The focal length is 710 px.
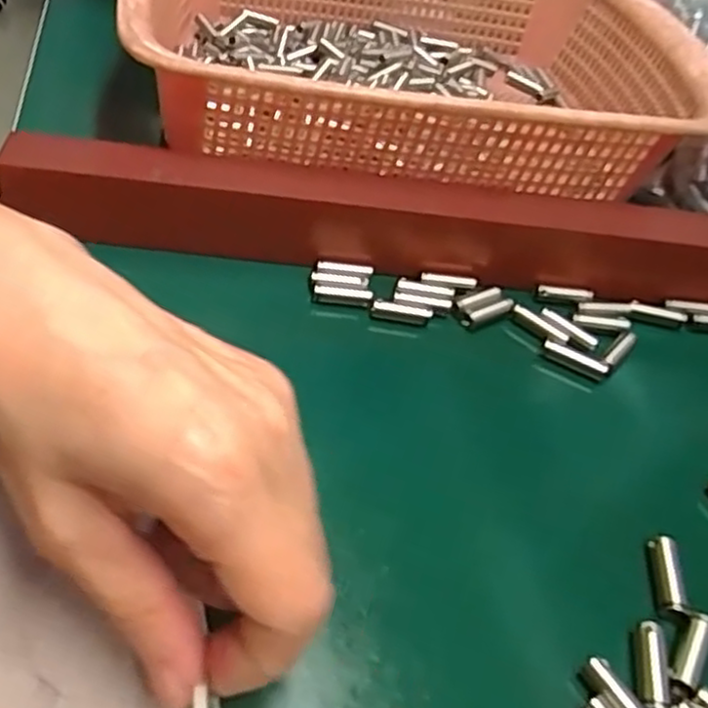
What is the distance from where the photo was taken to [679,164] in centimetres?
39.7

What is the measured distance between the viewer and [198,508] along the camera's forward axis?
0.144 metres

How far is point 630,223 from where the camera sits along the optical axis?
0.327 meters

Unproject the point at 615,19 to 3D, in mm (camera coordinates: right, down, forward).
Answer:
(154, -204, 434)

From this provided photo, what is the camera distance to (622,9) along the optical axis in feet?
1.425

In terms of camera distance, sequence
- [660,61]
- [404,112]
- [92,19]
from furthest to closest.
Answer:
[92,19] > [660,61] > [404,112]

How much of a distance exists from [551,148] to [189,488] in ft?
0.848

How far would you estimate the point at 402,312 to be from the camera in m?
0.308

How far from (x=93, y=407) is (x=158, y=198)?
15.7cm

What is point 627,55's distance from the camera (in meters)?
0.424

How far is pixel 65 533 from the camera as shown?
158mm

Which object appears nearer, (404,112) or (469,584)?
(404,112)

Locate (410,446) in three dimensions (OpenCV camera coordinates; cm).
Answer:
(3.5, 6.3, 54.2)

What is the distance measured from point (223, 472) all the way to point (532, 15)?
0.437 metres

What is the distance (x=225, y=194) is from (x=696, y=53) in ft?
0.862

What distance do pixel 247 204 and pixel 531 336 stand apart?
0.135 metres

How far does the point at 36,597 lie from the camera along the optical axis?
19.7 centimetres

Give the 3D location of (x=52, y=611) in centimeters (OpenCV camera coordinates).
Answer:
(-8.6, 7.1, 19.7)

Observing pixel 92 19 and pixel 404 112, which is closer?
pixel 404 112

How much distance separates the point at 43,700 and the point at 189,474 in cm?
8.8

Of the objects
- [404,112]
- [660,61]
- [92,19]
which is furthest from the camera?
[92,19]

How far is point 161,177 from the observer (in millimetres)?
279
